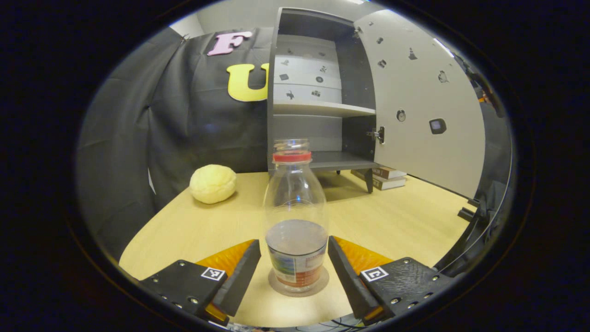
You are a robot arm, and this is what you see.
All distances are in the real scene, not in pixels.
point-to-point distance the spot at 389,151–the spot at 373,134 = 10.1 cm.
the table seen at 396,225 vs the cabinet seen at 318,92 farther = The cabinet.
3D dist the spot at 260,148 to the yellow ball seen at 213,183 = 41.1 cm.
